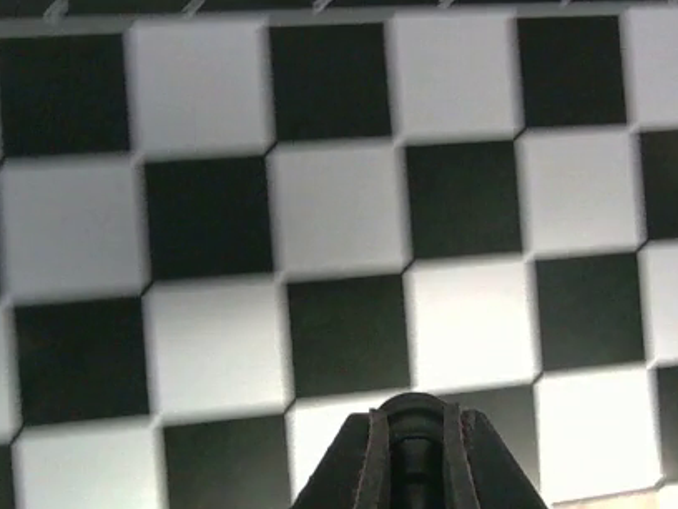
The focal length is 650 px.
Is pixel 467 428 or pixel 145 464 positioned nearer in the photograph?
pixel 467 428

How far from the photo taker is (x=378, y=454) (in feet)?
0.26

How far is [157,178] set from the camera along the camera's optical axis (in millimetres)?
161

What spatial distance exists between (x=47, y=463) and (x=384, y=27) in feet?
0.43

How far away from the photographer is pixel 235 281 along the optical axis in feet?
0.54

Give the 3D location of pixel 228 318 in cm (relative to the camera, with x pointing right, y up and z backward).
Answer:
(-2.6, -1.5, -16.3)

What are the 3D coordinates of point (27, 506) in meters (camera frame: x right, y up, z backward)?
(-0.072, -0.059, -0.164)

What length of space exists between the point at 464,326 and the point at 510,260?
0.02 metres

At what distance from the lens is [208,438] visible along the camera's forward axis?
16.5 cm

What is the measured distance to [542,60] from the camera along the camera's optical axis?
16.2 centimetres

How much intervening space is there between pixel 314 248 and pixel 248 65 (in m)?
0.05

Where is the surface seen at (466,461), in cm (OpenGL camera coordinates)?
(1.4, -2.3, -7.4)

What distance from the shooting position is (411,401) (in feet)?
0.32

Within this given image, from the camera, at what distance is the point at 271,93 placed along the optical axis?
16.1cm

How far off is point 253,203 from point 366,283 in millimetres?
34

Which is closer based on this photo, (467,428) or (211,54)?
(467,428)

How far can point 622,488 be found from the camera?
0.552 ft

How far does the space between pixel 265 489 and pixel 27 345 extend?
0.07 m

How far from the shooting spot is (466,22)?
0.529 ft

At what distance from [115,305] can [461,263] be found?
8.4 cm
